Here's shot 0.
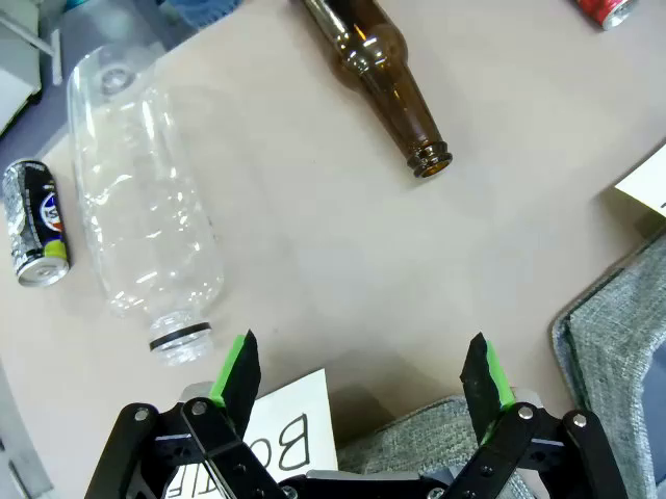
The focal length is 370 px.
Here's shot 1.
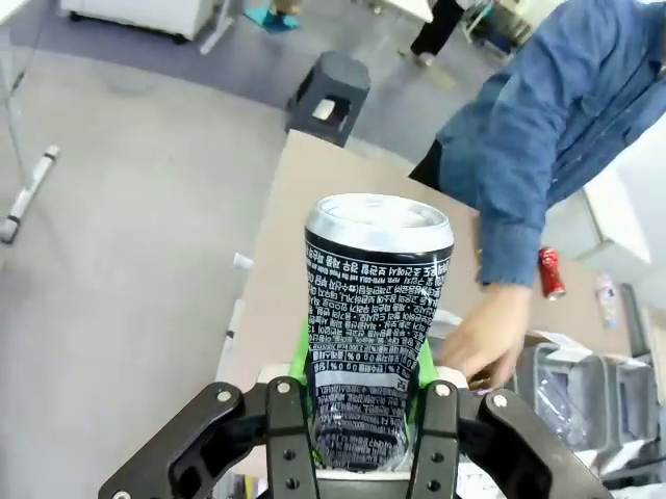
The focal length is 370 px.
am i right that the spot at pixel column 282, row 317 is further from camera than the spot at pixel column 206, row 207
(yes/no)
no
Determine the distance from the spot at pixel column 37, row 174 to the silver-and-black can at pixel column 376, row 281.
1743 mm
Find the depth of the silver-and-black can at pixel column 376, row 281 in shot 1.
97 mm
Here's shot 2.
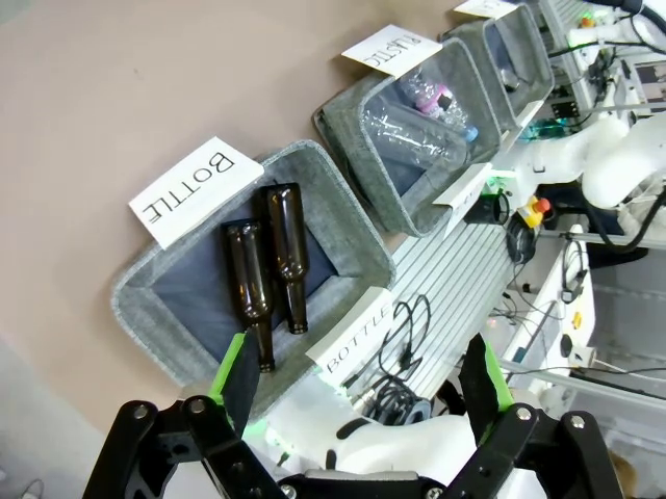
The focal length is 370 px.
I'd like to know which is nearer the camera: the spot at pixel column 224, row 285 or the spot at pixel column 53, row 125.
the spot at pixel column 53, row 125
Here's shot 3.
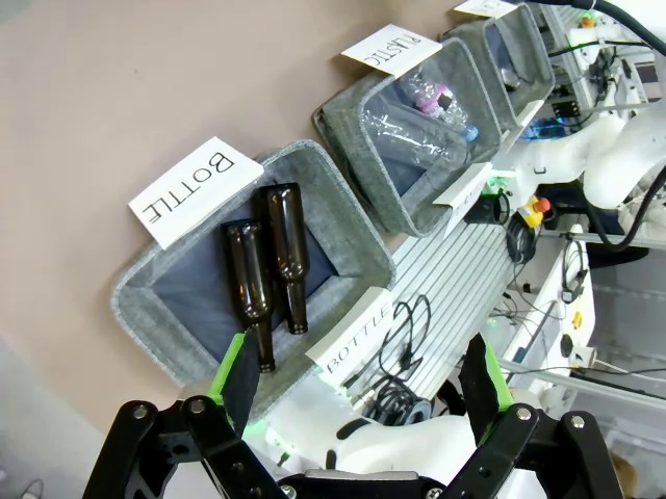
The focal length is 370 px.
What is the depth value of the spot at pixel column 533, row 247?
1017 mm
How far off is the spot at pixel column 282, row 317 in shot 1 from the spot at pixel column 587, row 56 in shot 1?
633 mm
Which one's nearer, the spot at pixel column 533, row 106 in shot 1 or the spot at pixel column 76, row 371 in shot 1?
the spot at pixel column 533, row 106 in shot 1
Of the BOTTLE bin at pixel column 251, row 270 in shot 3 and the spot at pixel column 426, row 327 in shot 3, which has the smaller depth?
the BOTTLE bin at pixel column 251, row 270 in shot 3
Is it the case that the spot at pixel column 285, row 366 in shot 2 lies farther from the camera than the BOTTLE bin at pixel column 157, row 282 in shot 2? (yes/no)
yes
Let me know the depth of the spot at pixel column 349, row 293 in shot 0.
235 mm
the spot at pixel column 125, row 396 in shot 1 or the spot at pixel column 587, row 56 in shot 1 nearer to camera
the spot at pixel column 587, row 56 in shot 1
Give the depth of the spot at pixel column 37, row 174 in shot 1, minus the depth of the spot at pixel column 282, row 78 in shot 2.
754 mm
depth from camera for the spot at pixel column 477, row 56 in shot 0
240 mm
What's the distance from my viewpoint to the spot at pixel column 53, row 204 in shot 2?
319 mm
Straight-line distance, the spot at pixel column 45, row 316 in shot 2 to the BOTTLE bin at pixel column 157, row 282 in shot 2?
143 mm
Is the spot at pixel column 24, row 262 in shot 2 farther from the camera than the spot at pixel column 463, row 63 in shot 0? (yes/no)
yes
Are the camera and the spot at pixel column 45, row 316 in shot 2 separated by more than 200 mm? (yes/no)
yes
